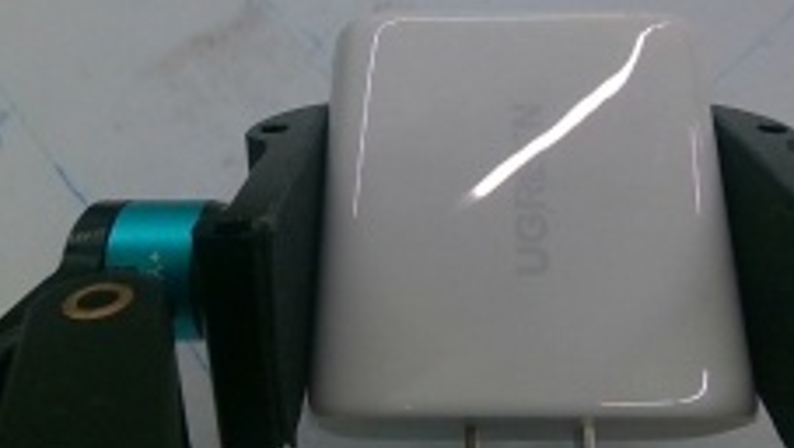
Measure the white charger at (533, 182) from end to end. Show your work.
Physical size: about 5.2 cm
Edge pixels: (533, 15), (533, 432)
Size in pixels = 432 - 15 = 417 px
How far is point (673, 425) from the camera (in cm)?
8.1
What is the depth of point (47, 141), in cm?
15.5
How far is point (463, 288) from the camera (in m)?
0.084
